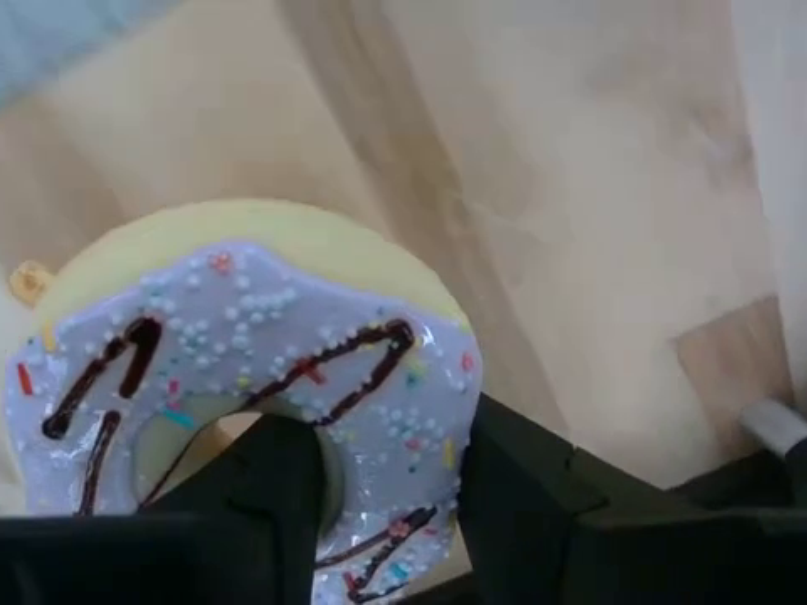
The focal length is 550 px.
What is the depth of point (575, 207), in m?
0.139
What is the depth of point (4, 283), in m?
0.142
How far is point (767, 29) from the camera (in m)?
0.122
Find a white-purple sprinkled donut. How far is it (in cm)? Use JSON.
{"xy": [237, 378], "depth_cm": 7.7}
